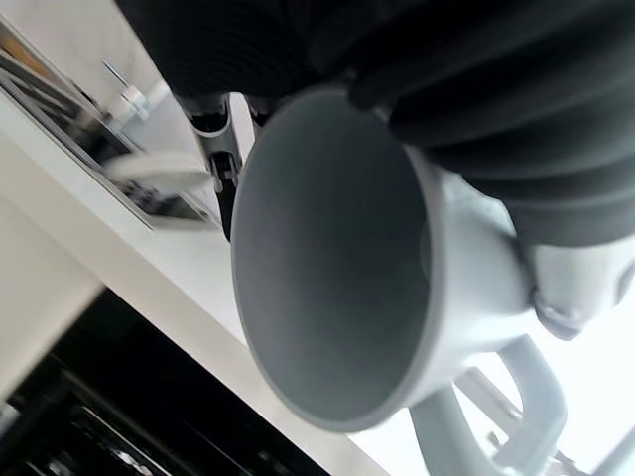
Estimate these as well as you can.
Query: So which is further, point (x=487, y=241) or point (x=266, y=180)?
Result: point (x=266, y=180)
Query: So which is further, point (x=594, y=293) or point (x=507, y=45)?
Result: point (x=594, y=293)
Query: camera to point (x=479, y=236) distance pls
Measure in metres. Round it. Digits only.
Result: 0.07
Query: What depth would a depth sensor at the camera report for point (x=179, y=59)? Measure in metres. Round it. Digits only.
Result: 0.08
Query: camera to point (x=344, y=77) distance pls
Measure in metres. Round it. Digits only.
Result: 0.06
